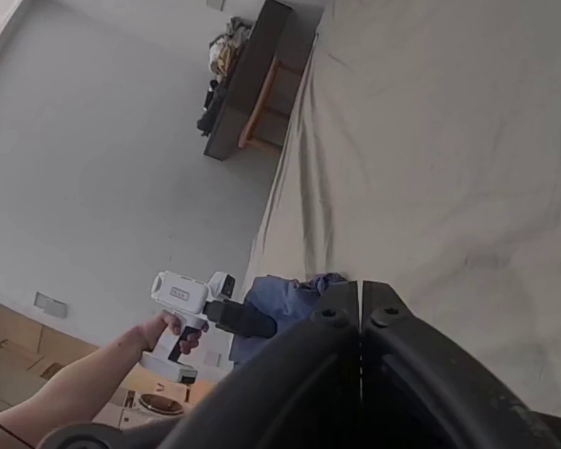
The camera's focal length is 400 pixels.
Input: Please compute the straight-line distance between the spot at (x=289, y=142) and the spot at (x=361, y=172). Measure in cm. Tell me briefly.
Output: The spot at (x=361, y=172) lies at a distance from the spot at (x=289, y=142) of about 68.5 centimeters.
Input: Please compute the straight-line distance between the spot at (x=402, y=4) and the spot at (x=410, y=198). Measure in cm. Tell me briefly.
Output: The spot at (x=410, y=198) lies at a distance from the spot at (x=402, y=4) of about 44.1 centimeters.
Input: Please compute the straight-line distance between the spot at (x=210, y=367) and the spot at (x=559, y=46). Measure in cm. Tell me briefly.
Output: The spot at (x=559, y=46) lies at a distance from the spot at (x=210, y=367) of about 252.7 centimeters.
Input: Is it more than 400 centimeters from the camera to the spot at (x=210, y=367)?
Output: No
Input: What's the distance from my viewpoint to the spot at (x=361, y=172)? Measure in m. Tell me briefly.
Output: The distance between the lens and the spot at (x=361, y=172) is 0.640 meters.
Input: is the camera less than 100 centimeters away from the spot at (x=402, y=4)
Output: Yes
